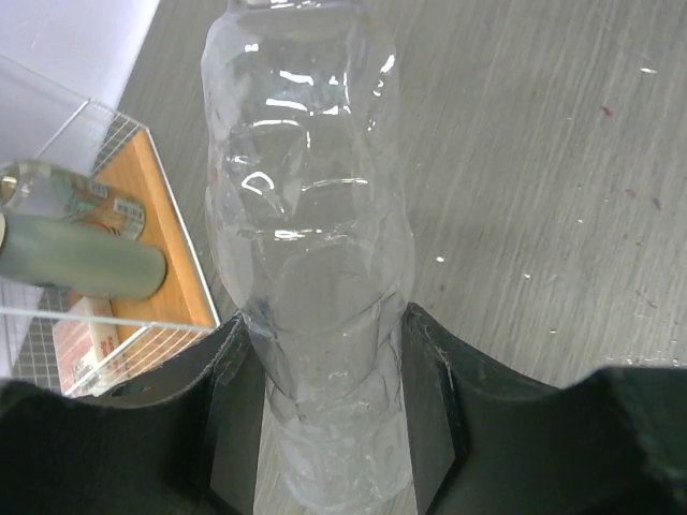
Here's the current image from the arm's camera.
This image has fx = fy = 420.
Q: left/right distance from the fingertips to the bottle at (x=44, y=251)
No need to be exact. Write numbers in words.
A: left: twenty-four centimetres
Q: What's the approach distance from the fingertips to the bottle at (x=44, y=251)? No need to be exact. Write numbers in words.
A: fourteen centimetres
